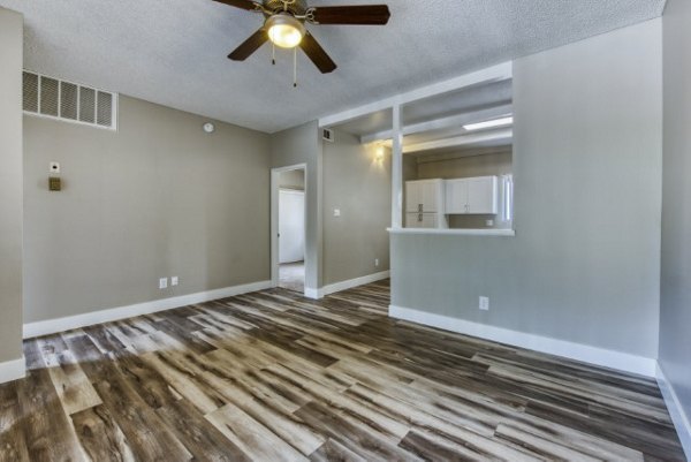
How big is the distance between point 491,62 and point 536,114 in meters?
0.66

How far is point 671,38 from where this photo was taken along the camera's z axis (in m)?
2.01

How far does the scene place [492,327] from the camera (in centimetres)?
300

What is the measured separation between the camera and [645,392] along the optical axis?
2.09 m

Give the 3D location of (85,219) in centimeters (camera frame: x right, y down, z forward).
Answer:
(-285, -13, 338)

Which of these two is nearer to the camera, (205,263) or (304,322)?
(304,322)

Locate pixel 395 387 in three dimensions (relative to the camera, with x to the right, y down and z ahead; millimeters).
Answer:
(353, 1103, 2174)

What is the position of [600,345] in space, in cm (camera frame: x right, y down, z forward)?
(204, 91, 247)

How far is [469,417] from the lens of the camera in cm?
184

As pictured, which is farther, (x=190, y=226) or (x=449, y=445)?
(x=190, y=226)

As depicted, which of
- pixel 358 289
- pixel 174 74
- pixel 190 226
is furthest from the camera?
pixel 358 289

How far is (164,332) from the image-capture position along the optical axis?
3246mm

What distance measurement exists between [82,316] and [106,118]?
2.22 metres

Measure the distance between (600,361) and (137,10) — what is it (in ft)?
14.3

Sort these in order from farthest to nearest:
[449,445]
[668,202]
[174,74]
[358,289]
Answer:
[358,289] → [174,74] → [668,202] → [449,445]

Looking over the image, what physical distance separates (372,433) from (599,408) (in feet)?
4.76

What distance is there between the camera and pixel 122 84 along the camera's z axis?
3.32 meters

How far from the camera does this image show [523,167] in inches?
112

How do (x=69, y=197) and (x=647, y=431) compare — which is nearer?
(x=647, y=431)

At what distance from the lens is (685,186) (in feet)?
5.53

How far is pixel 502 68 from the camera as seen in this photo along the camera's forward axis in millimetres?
2938

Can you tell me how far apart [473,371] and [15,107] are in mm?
3972

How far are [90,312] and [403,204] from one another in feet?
18.7
